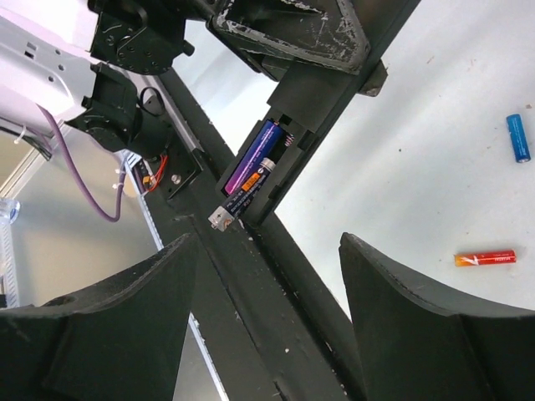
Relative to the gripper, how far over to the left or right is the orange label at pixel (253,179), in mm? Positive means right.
-7
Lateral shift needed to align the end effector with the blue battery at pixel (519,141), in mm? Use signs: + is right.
212
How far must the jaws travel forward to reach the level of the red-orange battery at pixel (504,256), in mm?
49
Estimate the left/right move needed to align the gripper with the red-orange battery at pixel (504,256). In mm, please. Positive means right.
189
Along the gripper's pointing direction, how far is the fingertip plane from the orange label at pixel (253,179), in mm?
30
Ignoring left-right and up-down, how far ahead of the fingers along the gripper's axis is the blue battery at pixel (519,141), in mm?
132
